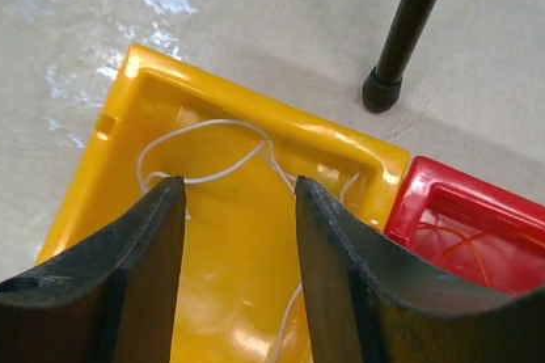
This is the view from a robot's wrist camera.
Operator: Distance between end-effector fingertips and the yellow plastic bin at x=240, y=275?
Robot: 13.6 cm
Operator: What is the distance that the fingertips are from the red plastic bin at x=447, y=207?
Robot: 9.9 cm
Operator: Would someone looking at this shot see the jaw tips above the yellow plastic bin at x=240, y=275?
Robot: yes
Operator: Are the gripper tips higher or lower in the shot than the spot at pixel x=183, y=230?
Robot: higher
